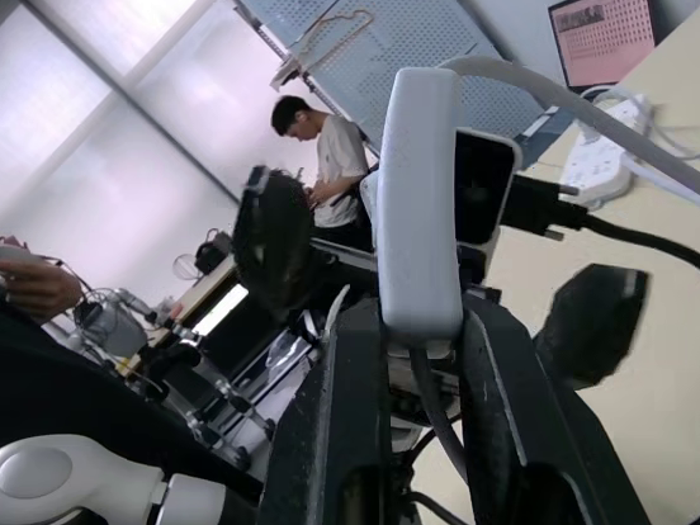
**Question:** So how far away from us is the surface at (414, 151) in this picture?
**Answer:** approximately 0.100 metres

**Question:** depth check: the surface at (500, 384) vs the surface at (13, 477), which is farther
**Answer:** the surface at (13, 477)

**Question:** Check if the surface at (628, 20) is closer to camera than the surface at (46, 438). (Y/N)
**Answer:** N

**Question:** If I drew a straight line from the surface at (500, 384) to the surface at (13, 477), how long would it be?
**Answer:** approximately 0.341 metres

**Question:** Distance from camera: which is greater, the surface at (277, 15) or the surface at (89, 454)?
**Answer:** the surface at (277, 15)

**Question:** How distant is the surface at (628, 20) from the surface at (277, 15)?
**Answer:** approximately 0.886 metres

